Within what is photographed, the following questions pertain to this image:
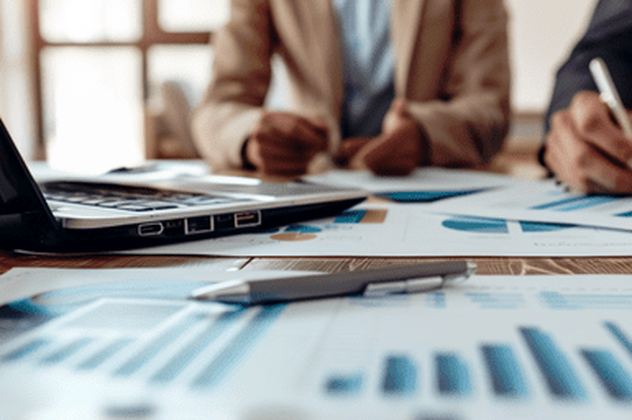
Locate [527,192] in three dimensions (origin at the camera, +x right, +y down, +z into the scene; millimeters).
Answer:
(202, -16, 555)

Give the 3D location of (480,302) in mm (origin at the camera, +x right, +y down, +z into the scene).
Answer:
(66, 38, 237)

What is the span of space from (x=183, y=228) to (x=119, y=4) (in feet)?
10.5

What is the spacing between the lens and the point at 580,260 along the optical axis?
12.3 inches

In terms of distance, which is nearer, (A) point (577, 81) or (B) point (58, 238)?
(B) point (58, 238)

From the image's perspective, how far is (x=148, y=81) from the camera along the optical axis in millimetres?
3245

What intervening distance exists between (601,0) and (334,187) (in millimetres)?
707

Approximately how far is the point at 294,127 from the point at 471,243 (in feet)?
1.39

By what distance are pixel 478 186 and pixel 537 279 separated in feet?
1.14

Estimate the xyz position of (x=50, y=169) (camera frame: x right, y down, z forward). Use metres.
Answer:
(-0.33, -0.05, 0.77)

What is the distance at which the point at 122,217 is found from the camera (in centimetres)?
33

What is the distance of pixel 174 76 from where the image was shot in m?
3.23

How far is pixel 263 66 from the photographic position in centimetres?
117

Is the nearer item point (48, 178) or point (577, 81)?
point (48, 178)

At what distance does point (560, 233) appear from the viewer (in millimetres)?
379

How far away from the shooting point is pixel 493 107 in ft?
3.14

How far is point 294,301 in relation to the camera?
0.80 ft

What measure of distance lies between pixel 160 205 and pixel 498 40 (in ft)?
2.96

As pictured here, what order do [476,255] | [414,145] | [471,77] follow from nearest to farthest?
1. [476,255]
2. [414,145]
3. [471,77]

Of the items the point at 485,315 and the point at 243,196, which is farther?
the point at 243,196

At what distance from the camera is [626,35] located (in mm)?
858

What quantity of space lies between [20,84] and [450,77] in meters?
2.85

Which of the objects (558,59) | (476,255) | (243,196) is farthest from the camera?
(558,59)
